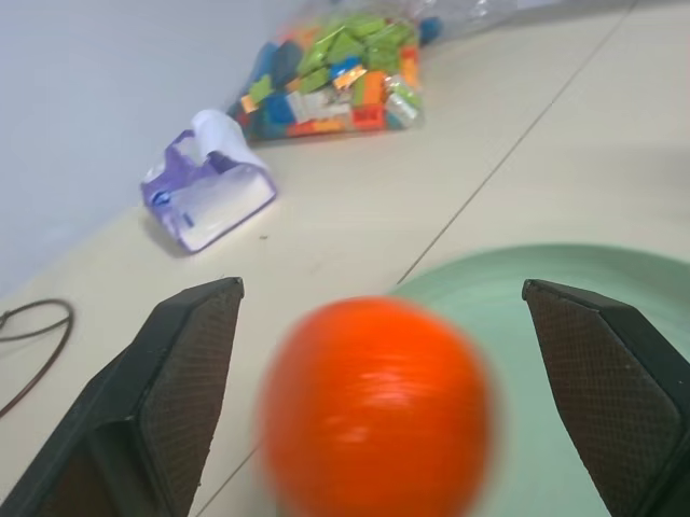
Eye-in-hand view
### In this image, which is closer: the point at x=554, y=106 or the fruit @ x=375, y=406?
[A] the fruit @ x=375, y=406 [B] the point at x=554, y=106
A

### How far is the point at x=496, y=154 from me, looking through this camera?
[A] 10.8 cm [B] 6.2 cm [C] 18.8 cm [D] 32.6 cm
D

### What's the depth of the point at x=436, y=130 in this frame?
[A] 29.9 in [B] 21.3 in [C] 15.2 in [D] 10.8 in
C

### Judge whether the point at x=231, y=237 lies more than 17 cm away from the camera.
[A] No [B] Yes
B

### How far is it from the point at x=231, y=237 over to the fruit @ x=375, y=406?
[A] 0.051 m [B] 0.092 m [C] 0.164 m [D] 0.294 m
D

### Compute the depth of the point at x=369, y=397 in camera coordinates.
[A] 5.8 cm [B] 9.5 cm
B

